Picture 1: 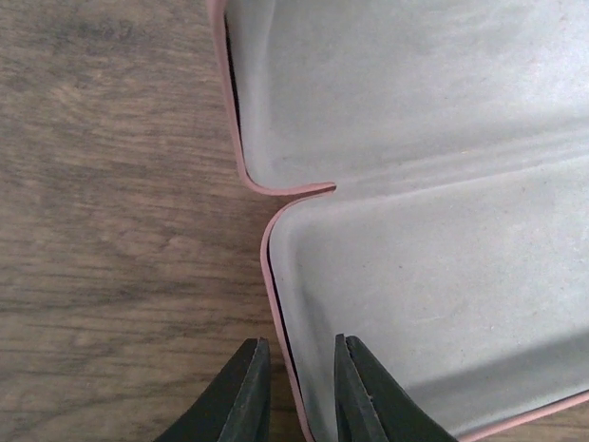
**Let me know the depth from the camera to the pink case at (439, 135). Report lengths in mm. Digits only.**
127

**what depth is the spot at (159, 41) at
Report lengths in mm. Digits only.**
131

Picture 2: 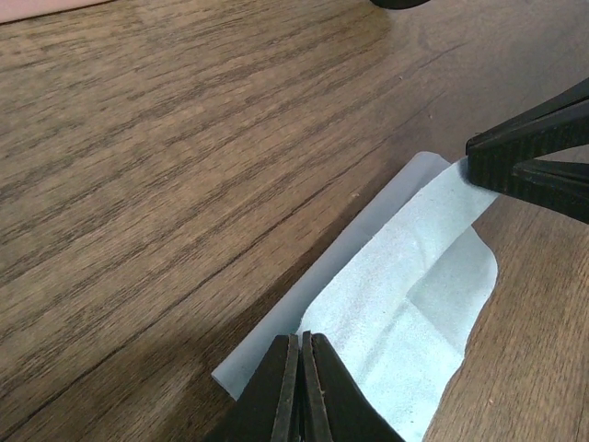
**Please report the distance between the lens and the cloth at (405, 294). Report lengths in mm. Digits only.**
145

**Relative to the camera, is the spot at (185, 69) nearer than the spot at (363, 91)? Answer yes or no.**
yes

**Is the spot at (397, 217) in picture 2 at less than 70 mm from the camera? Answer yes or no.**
no

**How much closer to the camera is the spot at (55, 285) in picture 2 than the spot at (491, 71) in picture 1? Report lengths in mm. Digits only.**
42

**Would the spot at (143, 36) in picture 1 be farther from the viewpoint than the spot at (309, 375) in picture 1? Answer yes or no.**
yes

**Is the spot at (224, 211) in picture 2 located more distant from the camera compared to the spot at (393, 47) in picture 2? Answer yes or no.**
no

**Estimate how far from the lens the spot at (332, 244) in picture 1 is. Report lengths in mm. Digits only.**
111

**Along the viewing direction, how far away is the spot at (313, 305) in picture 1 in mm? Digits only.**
105

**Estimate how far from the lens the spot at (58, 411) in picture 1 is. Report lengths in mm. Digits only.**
94

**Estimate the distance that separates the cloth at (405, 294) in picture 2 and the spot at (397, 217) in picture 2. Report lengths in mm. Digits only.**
31

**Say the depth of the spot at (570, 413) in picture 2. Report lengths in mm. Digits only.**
166

